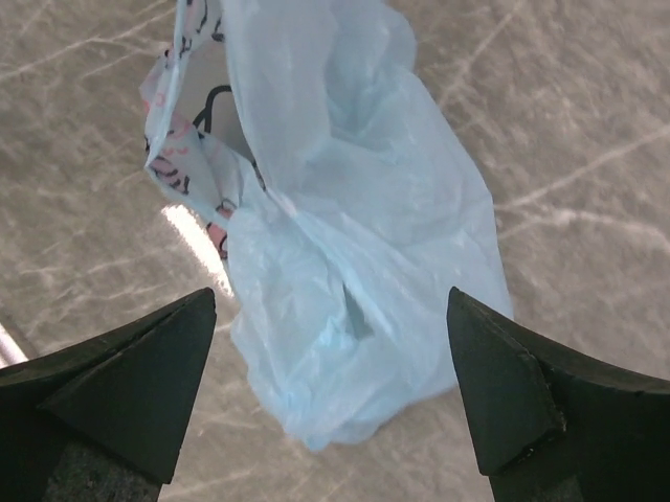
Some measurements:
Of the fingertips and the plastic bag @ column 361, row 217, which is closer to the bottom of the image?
the fingertips
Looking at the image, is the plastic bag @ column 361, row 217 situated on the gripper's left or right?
right
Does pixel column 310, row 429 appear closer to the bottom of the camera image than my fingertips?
yes
